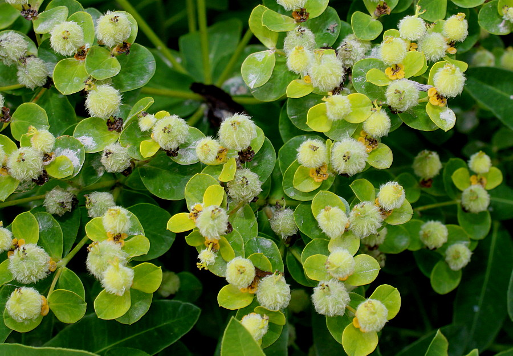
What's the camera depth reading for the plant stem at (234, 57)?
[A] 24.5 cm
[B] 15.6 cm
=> [B] 15.6 cm
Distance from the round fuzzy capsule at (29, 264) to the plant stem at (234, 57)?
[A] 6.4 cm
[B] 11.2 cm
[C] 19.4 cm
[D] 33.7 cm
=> [A] 6.4 cm
